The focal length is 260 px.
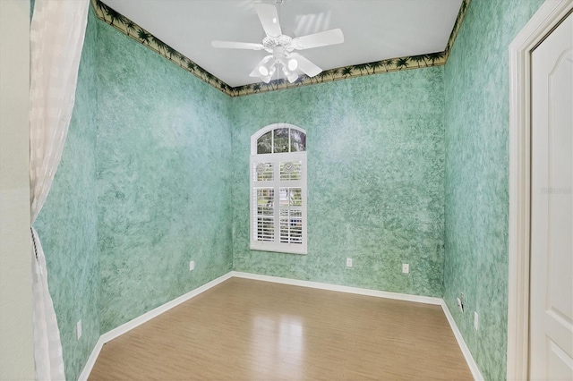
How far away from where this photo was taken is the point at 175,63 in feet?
10.3

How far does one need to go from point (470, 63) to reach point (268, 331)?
298 cm

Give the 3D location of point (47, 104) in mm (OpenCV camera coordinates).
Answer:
(-935, -337, 1008)

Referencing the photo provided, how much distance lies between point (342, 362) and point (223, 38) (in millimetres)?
3323

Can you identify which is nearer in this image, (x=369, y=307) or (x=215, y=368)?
(x=215, y=368)

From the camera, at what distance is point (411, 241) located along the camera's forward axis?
10.7 ft

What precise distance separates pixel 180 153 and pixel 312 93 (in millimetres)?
1995

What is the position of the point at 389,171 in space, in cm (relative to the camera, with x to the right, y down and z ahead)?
(134, -25, 334)

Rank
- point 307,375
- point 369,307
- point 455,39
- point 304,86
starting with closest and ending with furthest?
point 307,375 < point 455,39 < point 369,307 < point 304,86

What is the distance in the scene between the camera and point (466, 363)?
81.5 inches

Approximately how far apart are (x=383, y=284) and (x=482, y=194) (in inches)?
75.9

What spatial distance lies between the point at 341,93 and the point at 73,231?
3279 millimetres

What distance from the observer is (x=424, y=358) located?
2.15 meters

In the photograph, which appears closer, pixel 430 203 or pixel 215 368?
pixel 215 368

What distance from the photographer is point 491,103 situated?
1714 millimetres

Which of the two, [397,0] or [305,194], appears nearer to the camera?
[397,0]

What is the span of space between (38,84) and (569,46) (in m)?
2.14

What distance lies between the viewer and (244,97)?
4.14 metres

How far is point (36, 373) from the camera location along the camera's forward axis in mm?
983

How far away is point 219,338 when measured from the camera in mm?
2418

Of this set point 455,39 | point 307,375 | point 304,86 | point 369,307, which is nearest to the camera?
point 307,375

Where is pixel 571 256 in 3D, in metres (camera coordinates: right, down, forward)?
(1.17, 0.27, 1.06)

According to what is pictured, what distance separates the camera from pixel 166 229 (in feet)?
9.80
